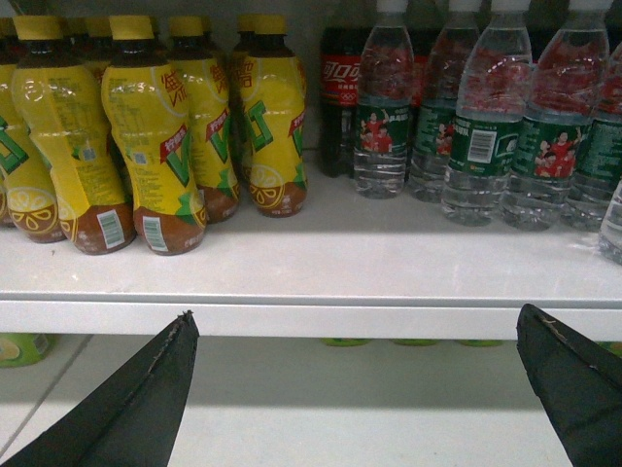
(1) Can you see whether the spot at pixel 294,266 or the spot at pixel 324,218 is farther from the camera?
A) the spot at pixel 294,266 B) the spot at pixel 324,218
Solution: B) the spot at pixel 324,218
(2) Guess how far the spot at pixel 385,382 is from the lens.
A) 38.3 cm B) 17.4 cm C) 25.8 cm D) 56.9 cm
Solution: D) 56.9 cm
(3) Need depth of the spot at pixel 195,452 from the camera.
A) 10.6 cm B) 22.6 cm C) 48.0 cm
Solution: C) 48.0 cm
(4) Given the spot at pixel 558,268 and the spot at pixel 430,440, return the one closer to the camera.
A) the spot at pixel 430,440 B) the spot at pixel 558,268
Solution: B) the spot at pixel 558,268
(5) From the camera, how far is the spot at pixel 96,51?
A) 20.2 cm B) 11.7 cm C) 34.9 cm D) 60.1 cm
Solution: C) 34.9 cm
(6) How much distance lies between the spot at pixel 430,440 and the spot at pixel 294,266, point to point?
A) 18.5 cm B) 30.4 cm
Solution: B) 30.4 cm
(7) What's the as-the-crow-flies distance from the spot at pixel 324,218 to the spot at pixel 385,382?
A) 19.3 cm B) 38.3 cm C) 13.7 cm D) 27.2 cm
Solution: D) 27.2 cm
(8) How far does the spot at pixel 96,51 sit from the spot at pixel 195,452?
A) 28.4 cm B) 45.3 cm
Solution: B) 45.3 cm
